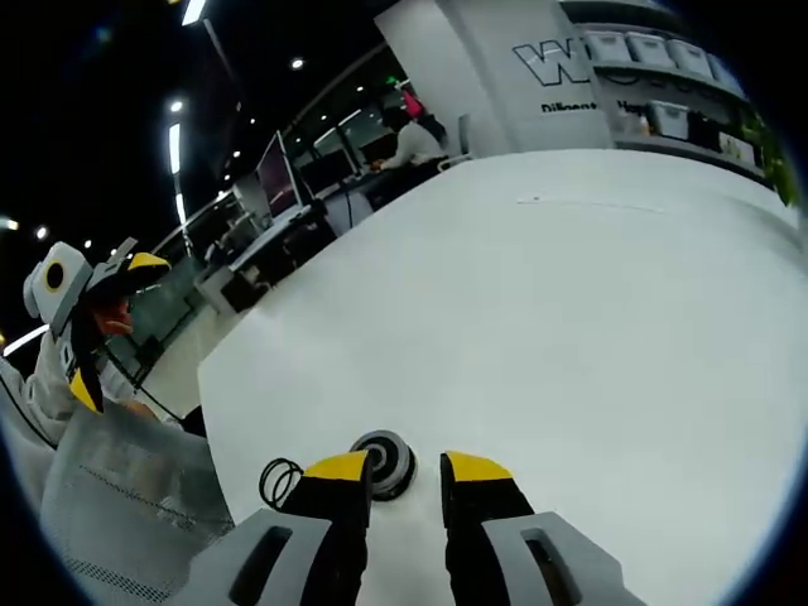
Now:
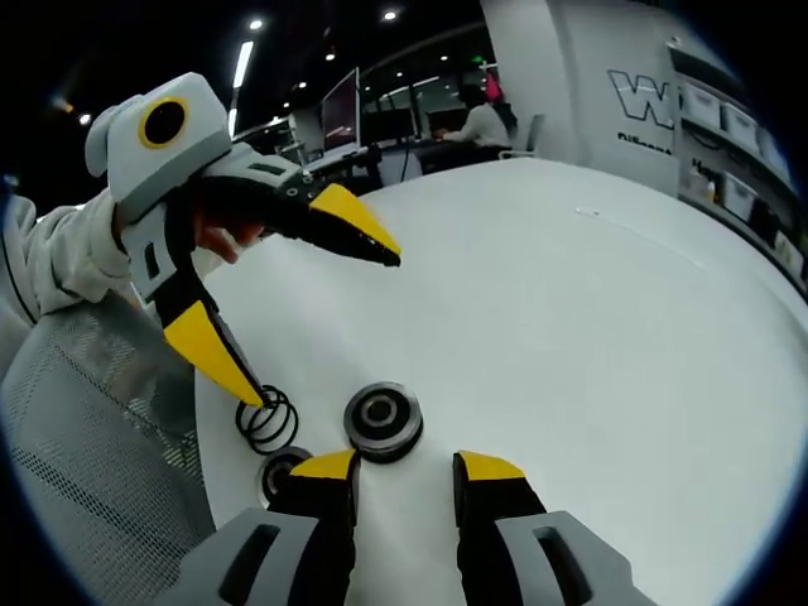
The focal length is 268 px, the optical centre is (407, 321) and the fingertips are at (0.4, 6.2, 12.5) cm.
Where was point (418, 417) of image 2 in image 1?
[407, 455]
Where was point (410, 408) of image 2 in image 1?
[399, 450]
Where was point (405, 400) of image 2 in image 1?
[393, 444]
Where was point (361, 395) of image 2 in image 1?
[357, 446]
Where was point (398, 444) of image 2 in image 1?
[394, 482]
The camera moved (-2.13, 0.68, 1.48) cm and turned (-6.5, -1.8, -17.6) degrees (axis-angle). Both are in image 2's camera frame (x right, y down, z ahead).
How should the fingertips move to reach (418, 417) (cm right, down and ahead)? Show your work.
Match in image 1: (407, 455)
Lens distortion: too large to triangulate
Estimated depth ~ 13.1 cm
Right of the camera ~ 0.6 cm
Down from the camera ~ 4.9 cm
From the fingertips = (right, down, depth) - fingertips = (0.6, 4.9, 13.1) - (0.4, 6.2, 12.5) = (0.2, -1.3, 0.6) cm
Is that point where the fingertips would close? maybe
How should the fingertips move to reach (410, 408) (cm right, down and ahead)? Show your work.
Match in image 1: (399, 450)
Lens distortion: too large to triangulate
Estimated depth ~ 13.2 cm
Right of the camera = (x - centre x) * depth / focal length = (410 - 407) * 13.2 / 268 = 0.1 cm
Down from the camera = (y - centre y) * depth / focal length = (408 - 321) * 13.2 / 268 = 4.3 cm
From the fingertips = (right, down, depth) - fingertips = (0.1, 4.3, 13.2) - (0.4, 6.2, 12.5) = (-0.3, -1.9, 0.7) cm
Is that point where the fingertips would close? maybe
